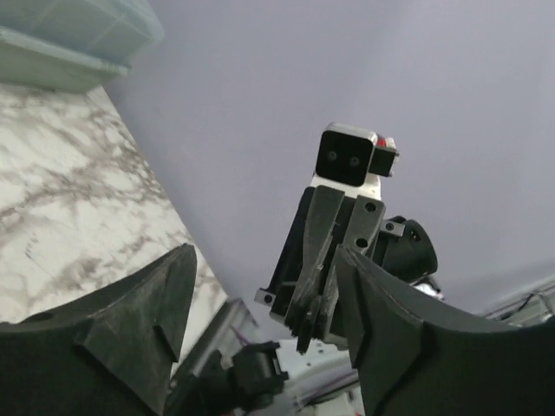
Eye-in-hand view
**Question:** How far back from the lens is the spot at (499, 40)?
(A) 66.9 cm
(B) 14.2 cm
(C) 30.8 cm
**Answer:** A

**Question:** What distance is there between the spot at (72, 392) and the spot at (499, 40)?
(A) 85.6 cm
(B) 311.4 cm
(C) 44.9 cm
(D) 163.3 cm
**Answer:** A

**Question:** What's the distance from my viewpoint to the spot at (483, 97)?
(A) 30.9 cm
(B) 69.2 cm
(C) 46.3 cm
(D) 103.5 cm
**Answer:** B

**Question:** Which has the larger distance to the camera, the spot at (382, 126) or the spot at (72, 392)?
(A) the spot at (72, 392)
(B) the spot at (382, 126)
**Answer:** B

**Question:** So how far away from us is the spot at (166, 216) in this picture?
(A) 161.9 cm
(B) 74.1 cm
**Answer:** B

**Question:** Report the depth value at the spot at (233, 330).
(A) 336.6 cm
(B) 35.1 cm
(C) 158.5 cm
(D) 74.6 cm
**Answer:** D

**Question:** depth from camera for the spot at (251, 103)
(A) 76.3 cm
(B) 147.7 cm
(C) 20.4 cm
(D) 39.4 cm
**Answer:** A

